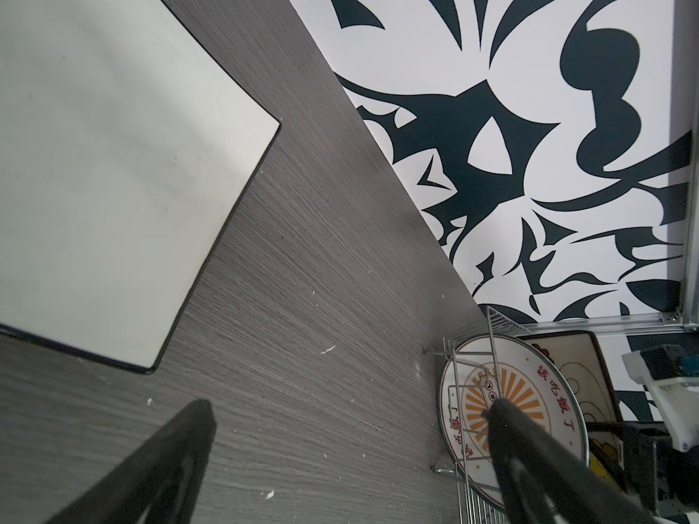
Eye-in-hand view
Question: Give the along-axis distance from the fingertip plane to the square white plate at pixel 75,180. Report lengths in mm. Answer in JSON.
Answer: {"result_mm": 96}

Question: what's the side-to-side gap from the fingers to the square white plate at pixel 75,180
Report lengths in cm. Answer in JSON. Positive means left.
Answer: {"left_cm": 14.4}

